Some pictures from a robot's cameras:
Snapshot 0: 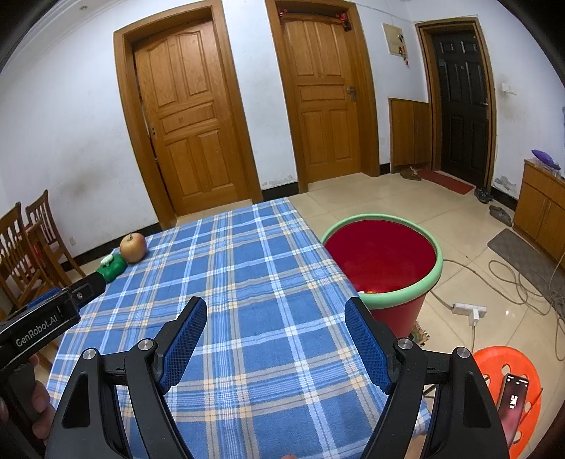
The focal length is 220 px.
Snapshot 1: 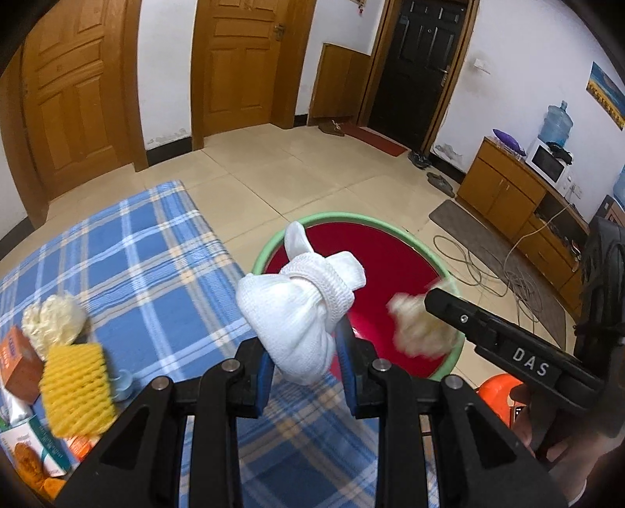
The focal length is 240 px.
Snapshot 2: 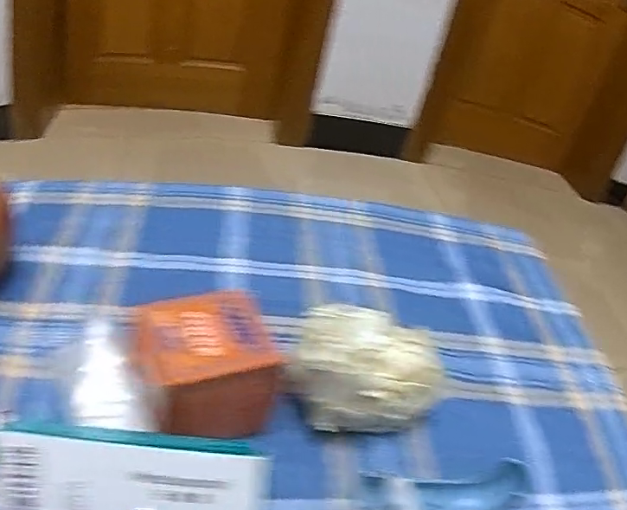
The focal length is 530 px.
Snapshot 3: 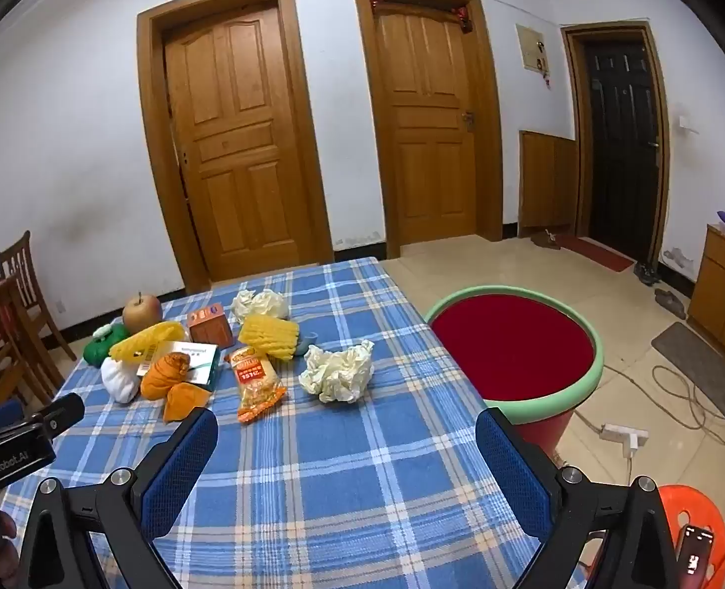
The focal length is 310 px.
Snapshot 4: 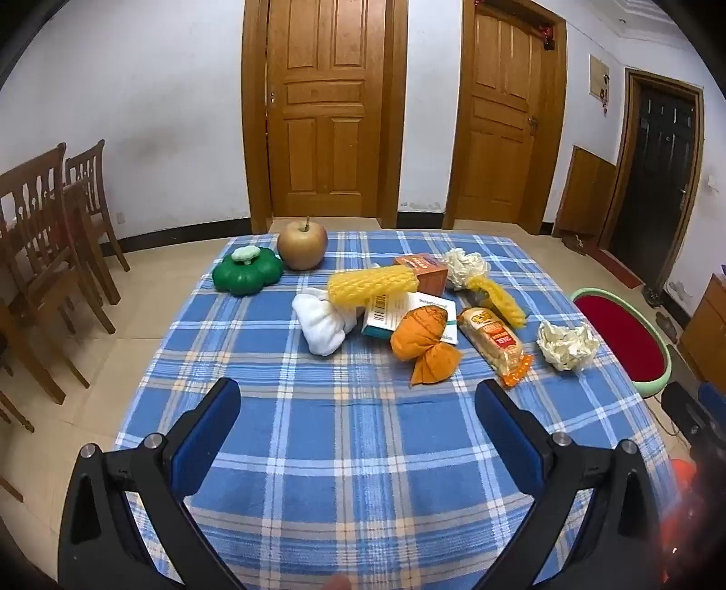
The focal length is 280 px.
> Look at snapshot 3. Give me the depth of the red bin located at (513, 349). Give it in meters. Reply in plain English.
The depth is 0.45 meters.
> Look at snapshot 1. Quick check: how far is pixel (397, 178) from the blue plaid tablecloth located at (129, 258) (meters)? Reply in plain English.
Roughly 1.76 meters in a straight line.
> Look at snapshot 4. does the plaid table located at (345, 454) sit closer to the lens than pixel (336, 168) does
yes
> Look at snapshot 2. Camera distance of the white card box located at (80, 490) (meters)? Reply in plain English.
Roughly 0.14 meters.
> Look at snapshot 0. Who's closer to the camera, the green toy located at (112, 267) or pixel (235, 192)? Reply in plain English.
The green toy located at (112, 267) is nearer.
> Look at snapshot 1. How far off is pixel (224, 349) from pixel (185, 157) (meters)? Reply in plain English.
It comes to 1.66 meters.
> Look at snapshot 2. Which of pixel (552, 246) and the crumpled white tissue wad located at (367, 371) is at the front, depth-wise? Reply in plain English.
Should be the crumpled white tissue wad located at (367, 371).
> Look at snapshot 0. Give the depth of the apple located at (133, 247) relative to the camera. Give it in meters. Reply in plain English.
Roughly 0.41 meters from the viewpoint.
